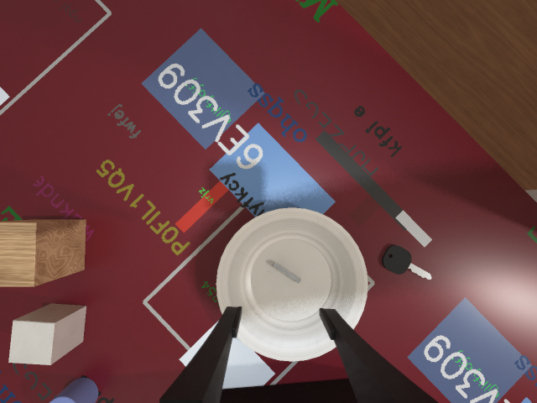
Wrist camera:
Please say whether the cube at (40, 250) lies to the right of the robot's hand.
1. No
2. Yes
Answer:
1. No
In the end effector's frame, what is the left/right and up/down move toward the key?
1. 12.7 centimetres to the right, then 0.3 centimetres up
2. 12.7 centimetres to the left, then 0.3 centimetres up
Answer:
1. 12.7 centimetres to the right, then 0.3 centimetres up
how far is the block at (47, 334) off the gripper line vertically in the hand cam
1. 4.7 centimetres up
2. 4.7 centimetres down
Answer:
2. 4.7 centimetres down
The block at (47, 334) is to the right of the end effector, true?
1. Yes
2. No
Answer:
2. No
